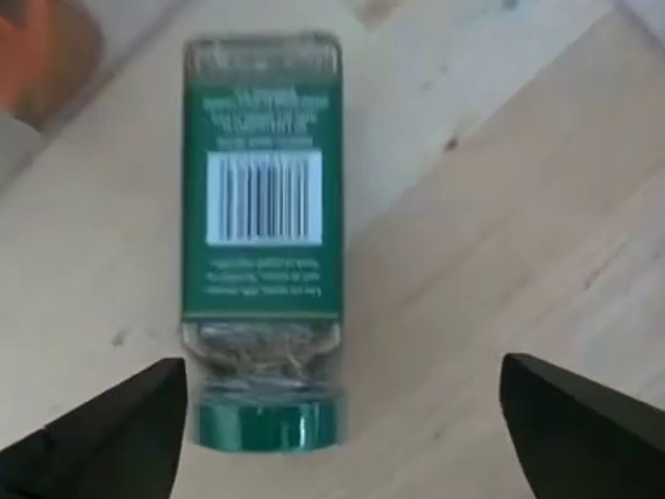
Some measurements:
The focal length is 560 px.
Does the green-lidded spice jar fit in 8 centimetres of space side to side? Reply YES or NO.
YES

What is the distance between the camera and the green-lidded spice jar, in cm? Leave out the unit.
13

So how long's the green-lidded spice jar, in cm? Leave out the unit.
10

